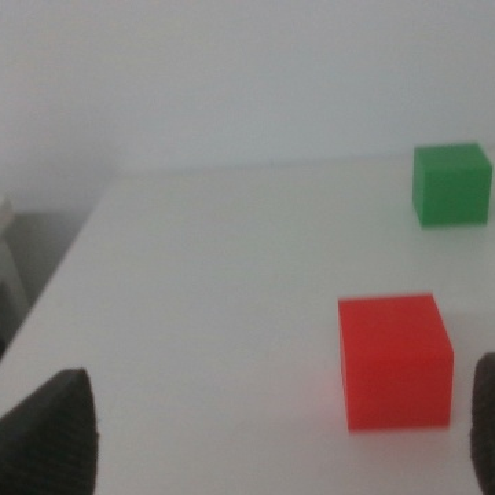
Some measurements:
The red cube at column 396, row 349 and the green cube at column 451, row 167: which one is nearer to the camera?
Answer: The red cube
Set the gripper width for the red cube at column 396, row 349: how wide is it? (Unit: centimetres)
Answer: 5.3 cm
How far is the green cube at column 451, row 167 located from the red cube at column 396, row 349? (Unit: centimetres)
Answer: 22.7 cm
